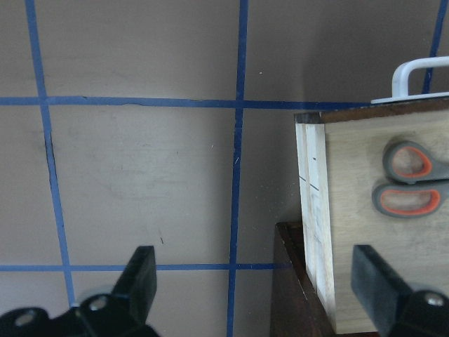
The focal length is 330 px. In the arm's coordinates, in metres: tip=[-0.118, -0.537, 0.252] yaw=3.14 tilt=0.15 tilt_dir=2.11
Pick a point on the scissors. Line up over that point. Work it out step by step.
Scissors: at (409, 163)
Where the gripper would land: (227, 128)
Offset right in the image ≈ 0.180 m
Offset up in the image ≈ -0.020 m
Image right, in the arm's axes = (cos(yaw), sin(yaw)) = (cos(3.14), sin(3.14)) = (-1.000, 0.002)
Image up, in the arm's axes = (-sin(yaw), cos(yaw)) = (-0.002, -1.000)
Move = offset right · image right + offset up · image up = 0.180 · (-1.000, 0.002) + (-0.020) · (-0.002, -1.000) = (-0.180, 0.020) m
New position = tip + move = (-0.118, -0.537) + (-0.180, 0.020) = (-0.298, -0.517) m
Length of the move = √((-0.180)² + 0.020²) = 0.181 m
Already lined up (within 0.02 m)? 0.181 ≥ 0.02, so no
